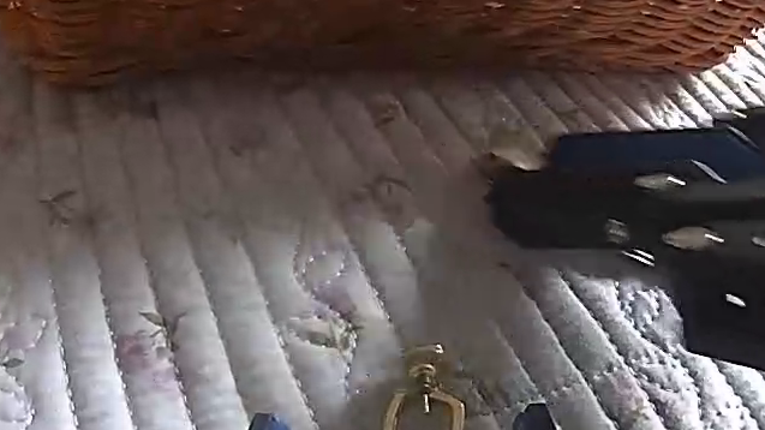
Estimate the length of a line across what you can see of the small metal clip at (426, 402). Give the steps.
True size: about 1.4 cm
Opposite edges: (396, 392), (465, 415)
Size in pixels = sqrt((465 - 396)^2 + (415 - 392)^2) = 73 px
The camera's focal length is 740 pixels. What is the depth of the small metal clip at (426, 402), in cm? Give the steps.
Depth = focal length * true size / size in pixels = 740 * 1.4 / 73 = 14.2 cm
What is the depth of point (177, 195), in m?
0.17
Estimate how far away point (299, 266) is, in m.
0.16
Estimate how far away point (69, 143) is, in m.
0.17
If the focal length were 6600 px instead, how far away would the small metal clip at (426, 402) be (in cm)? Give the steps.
Depth = focal length * true size / size in pixels = 6600 * 1.4 / 73 = 126.6 cm
